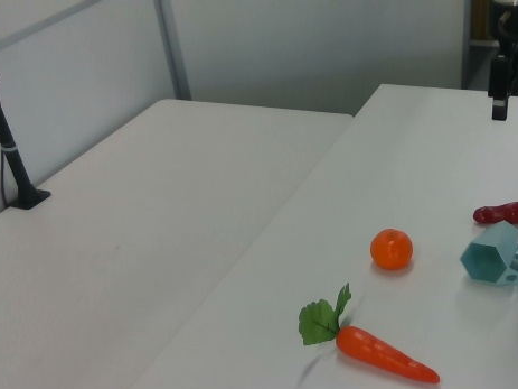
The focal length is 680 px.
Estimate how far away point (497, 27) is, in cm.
96.6
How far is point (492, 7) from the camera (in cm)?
95.9
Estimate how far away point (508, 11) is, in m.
0.957
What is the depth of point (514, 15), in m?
0.944
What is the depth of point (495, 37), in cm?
97.6
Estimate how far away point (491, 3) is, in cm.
96.6
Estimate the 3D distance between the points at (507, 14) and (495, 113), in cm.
14.1
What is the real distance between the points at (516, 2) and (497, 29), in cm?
4.4
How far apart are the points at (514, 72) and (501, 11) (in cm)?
8.8
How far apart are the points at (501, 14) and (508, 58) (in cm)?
6.2
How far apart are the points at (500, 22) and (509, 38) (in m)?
0.025
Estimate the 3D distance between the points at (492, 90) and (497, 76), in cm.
2.1
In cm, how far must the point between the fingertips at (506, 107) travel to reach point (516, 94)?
4.4
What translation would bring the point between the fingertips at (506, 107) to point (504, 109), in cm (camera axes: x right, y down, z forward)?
-1.5, 1.5, -4.9
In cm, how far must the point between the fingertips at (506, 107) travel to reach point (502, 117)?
5.5
